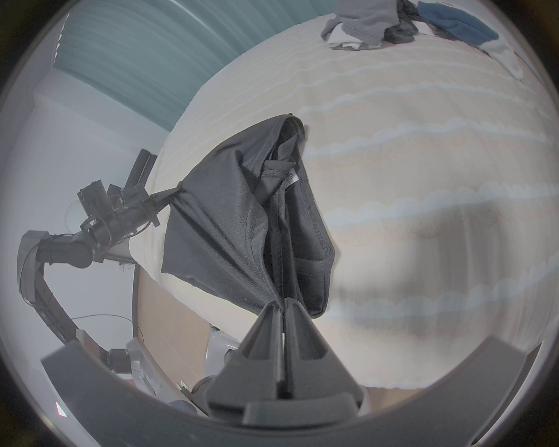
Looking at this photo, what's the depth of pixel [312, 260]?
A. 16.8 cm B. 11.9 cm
B

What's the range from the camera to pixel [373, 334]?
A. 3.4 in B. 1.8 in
A

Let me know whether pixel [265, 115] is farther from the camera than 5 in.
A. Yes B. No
A

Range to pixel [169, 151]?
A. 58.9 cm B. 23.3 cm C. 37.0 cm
A

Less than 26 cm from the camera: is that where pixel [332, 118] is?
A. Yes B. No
A

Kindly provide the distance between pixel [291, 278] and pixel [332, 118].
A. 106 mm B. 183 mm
B

